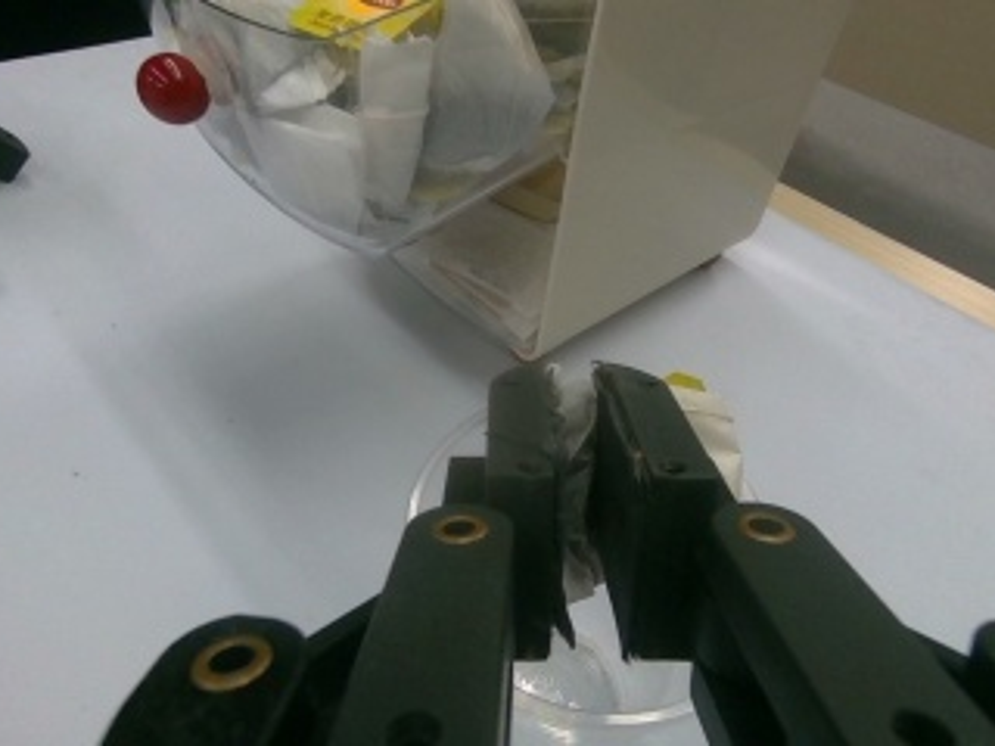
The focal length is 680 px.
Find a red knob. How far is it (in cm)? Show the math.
Position in the image: (169, 85)
Endpoints: (138, 88), (206, 88)
Apparent span = 206 - 138 = 68 px
True span ≈ 1.6 cm
Distance = focal length · true span / apparent span = 680 · 1.6 / 68 = 16.0 cm
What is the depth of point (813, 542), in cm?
6.8
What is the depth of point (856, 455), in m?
0.272
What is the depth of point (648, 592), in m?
0.079
